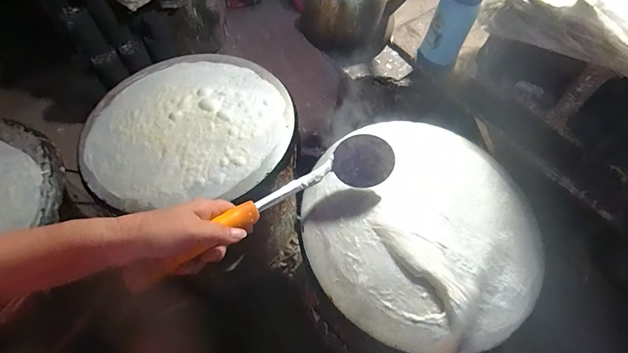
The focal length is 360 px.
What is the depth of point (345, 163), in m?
0.43
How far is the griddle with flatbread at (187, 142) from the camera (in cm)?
69.1
